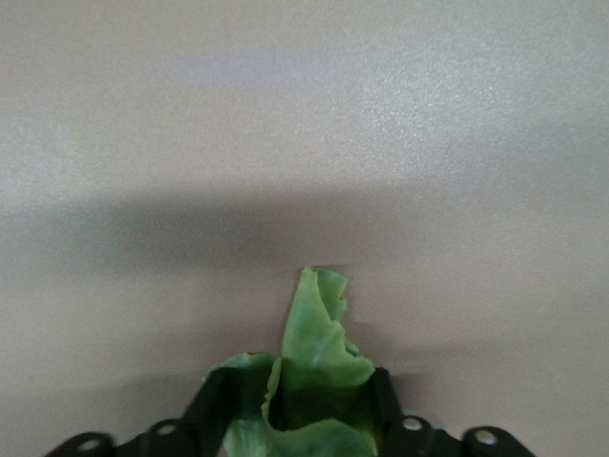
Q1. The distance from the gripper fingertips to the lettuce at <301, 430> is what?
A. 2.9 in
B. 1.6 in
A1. B

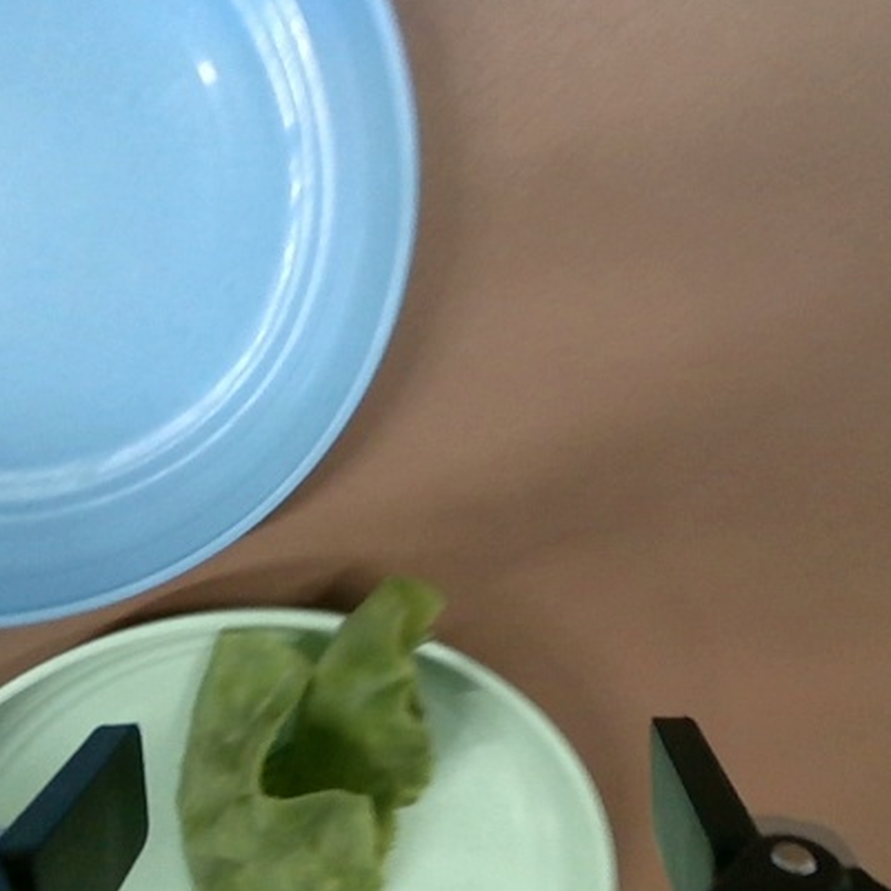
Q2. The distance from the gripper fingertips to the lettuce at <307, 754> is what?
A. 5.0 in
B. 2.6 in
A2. B

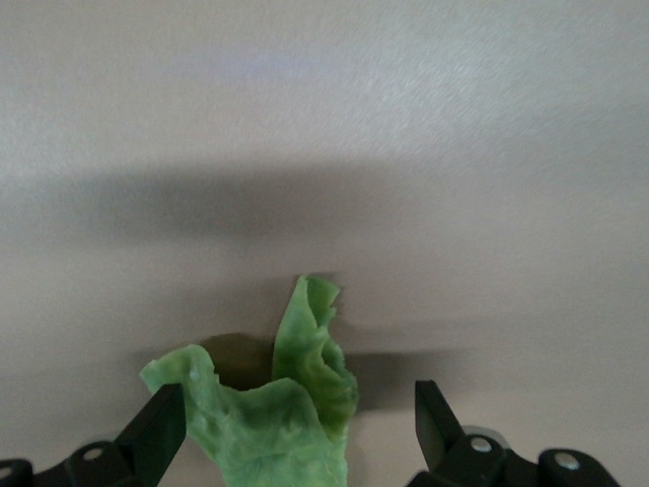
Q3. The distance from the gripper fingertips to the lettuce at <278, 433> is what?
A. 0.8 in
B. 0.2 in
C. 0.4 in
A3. A

